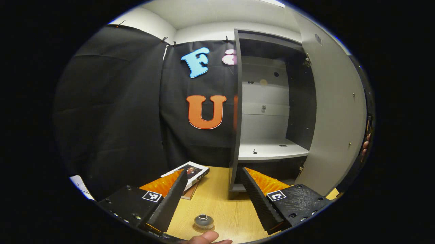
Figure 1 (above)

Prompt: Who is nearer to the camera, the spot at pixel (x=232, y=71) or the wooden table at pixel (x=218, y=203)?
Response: wooden table at pixel (x=218, y=203)

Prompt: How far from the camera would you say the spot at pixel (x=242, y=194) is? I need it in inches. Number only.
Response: 18.7

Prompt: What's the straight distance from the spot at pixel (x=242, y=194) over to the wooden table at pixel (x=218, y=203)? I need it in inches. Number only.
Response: 6.0

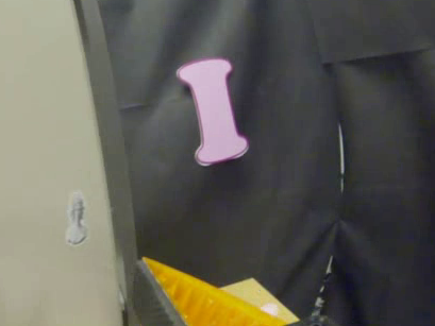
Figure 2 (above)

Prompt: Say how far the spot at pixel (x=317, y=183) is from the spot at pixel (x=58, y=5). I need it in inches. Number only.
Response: 39.0

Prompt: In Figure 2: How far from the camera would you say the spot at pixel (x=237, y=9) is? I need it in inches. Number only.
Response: 37.1

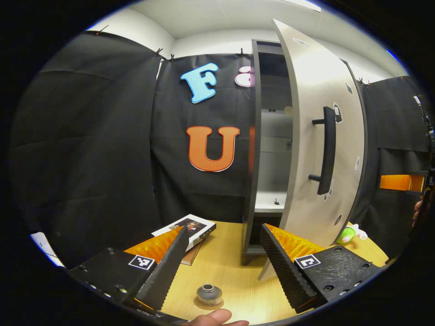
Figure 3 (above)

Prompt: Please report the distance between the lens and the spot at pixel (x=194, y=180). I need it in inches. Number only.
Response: 32.6

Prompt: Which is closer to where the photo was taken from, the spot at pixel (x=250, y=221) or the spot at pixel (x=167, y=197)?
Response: spot at pixel (x=250, y=221)

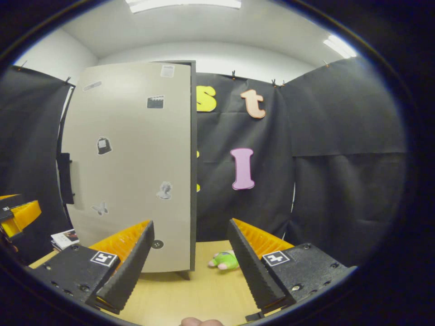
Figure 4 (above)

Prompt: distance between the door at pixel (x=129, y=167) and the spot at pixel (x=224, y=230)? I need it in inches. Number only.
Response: 33.5

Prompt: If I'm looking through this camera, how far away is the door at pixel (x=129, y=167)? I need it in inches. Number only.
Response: 11.7

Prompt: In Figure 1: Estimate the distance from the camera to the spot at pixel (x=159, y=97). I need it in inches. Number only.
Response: 30.6

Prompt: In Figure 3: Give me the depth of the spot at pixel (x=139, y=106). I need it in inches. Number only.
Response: 28.2

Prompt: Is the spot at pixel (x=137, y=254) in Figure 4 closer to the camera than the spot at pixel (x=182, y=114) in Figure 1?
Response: yep

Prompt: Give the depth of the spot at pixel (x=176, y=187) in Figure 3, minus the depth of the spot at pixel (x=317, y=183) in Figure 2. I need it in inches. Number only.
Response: -9.3

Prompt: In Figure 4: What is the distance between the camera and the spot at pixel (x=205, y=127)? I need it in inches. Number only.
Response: 38.0

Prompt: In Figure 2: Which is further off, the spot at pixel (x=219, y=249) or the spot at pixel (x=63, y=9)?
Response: spot at pixel (x=219, y=249)

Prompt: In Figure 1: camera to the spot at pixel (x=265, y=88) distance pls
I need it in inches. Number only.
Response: 21.9

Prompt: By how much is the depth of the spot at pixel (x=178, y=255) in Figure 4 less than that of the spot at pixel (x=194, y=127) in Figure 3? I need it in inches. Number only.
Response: 18.5

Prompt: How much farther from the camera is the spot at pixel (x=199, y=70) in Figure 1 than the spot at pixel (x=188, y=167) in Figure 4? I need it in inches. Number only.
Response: 17.0

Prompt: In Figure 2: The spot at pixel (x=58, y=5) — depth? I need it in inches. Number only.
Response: 10.0

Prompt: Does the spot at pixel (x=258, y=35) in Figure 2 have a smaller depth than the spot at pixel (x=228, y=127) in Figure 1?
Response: nope

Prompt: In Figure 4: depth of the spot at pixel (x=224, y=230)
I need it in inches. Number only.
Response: 36.1

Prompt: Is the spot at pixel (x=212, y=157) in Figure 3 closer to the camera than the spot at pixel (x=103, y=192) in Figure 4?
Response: nope

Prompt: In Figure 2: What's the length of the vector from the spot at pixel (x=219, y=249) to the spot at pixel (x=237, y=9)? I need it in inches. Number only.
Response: 30.7

